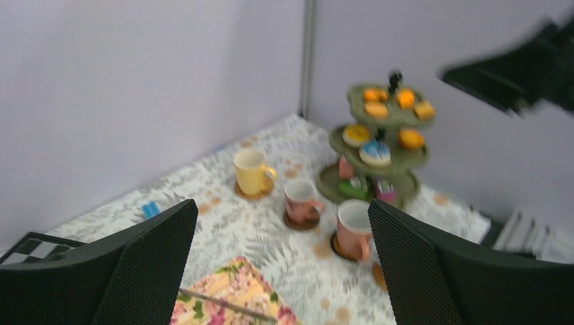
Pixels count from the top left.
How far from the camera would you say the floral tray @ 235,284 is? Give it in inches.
22.8 in

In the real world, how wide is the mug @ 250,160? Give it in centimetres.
9.1 cm

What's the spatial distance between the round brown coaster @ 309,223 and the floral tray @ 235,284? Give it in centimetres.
21.9 cm

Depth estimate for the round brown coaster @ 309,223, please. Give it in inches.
27.5 in

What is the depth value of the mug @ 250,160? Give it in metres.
0.773 m

